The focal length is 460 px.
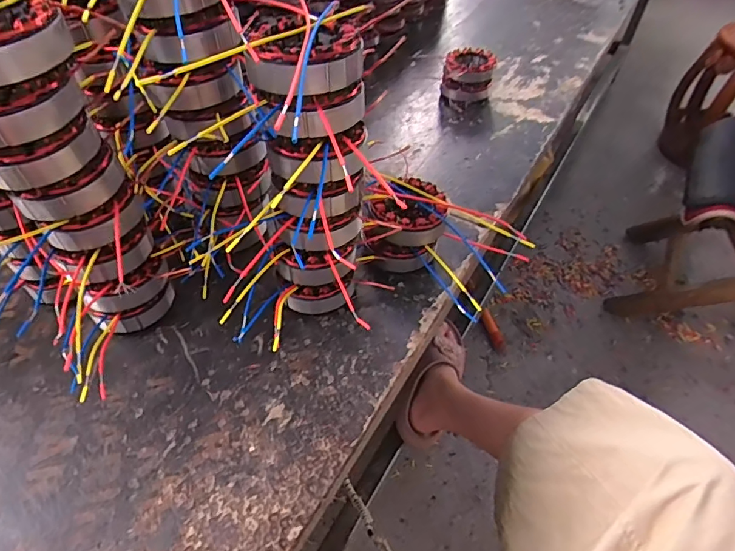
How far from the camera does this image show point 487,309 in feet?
3.782

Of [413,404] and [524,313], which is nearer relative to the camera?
[413,404]

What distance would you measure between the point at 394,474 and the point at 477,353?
344 mm

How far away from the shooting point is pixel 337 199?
40.1 cm

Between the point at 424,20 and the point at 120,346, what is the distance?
101.6 centimetres

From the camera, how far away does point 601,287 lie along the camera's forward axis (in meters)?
1.230

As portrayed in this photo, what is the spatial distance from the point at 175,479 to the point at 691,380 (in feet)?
3.597

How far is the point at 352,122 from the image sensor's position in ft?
1.208

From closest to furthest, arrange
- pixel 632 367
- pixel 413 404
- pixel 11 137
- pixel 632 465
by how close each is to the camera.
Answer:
1. pixel 11 137
2. pixel 632 465
3. pixel 413 404
4. pixel 632 367

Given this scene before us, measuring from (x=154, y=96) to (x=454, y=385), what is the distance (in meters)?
0.593

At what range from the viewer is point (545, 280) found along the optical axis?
1.233 m

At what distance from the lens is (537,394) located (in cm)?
103.3

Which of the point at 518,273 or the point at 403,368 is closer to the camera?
the point at 403,368

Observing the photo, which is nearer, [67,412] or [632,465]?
[67,412]

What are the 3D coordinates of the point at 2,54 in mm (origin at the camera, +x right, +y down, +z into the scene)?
(-221, -134, 262)

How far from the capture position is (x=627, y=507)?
17.64 inches

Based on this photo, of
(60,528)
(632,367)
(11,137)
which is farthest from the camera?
(632,367)

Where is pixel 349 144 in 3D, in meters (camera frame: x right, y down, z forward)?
(-0.015, -0.106, 0.369)

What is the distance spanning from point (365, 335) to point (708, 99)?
1.666 meters

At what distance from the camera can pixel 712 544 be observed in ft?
1.334

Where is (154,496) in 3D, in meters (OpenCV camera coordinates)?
(-0.175, 0.181, 0.363)

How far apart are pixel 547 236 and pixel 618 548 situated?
104.3 cm

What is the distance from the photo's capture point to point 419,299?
0.510 m
